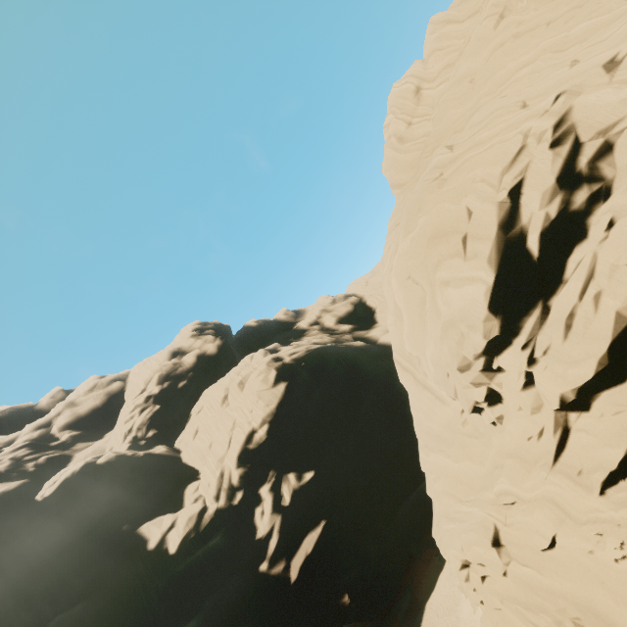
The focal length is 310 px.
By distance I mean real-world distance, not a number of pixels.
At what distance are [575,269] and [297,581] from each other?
4403cm

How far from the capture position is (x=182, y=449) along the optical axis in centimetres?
5441

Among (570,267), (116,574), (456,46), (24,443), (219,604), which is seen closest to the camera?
(570,267)

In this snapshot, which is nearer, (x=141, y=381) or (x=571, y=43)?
(x=571, y=43)

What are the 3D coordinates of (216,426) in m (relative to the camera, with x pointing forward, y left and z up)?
(53.12, 16.52, -19.17)

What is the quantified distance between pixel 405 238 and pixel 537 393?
10.4m

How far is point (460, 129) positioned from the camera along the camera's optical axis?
19.8 metres

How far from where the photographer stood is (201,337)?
79375 millimetres

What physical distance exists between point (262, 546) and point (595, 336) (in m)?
44.9

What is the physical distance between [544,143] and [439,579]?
45433mm

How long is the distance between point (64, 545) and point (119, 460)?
1195 centimetres

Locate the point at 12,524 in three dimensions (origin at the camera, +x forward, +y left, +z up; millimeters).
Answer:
(46375, 44563, -31231)

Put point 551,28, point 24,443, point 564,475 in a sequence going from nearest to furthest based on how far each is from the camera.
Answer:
point 564,475, point 551,28, point 24,443

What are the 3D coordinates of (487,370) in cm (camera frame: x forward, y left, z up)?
(1580, -877, -289)

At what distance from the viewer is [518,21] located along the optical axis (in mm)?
19094

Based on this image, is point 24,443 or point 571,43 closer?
point 571,43

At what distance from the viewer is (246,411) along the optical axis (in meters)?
50.0

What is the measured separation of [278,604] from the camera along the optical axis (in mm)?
36031

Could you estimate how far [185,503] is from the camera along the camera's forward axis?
153 ft

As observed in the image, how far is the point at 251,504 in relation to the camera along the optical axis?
44.9 m

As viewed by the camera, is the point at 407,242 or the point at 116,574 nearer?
the point at 407,242

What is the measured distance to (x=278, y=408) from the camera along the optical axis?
48625 millimetres

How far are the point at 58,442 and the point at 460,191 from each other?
279 ft
